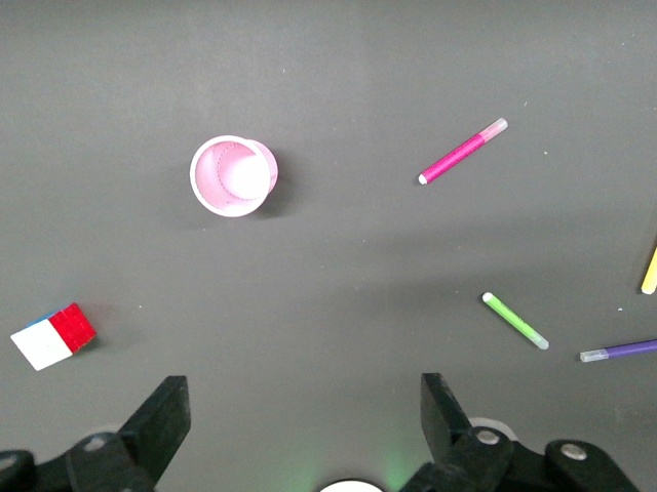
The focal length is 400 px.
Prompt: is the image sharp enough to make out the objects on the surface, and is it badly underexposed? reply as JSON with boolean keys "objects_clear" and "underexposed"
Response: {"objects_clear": true, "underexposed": false}

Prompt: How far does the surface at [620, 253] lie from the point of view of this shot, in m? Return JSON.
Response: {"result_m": 0.579}

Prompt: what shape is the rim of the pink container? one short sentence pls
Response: The rim is round.

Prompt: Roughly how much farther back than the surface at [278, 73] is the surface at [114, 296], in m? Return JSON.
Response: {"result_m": 0.076}

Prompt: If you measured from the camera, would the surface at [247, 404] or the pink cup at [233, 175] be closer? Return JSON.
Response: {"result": "pink cup at [233, 175]"}

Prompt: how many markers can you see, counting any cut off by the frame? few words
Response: four markers

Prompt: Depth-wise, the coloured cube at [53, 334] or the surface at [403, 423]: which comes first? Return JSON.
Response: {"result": "coloured cube at [53, 334]"}

